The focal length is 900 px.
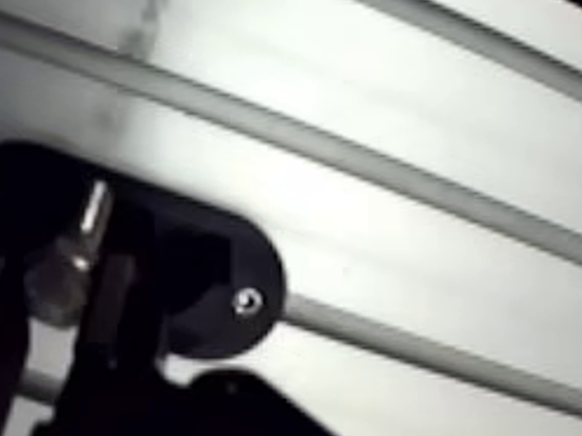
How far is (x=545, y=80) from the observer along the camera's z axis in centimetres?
28.9

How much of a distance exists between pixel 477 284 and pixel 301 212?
6.4cm

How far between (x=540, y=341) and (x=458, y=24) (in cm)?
10.9

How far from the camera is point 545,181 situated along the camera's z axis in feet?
0.943

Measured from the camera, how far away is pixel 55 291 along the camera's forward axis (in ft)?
0.593

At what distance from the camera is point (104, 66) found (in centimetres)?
26.1

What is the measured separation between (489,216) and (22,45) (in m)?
0.158

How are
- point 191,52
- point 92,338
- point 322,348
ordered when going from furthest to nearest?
point 322,348 → point 191,52 → point 92,338

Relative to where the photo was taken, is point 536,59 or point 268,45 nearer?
point 268,45

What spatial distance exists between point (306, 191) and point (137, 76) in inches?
2.42

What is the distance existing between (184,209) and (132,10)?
0.198 feet

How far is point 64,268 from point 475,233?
0.148m

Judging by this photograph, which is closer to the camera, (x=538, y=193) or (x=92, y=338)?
(x=92, y=338)

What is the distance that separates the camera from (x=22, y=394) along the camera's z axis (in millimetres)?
268

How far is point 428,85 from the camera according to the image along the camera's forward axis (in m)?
0.275

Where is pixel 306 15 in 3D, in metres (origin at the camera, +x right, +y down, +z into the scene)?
(0.005, -0.061, 0.265)

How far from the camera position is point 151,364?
14.0 cm

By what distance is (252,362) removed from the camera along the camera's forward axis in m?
0.278

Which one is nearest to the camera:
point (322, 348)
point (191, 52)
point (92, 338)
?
point (92, 338)

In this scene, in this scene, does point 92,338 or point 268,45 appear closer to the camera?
point 92,338

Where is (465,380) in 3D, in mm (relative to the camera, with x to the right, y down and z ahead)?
(59, 54, 295)

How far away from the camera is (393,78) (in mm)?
272

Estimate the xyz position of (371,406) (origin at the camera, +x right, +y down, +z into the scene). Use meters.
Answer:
(0.027, 0.061, 0.289)
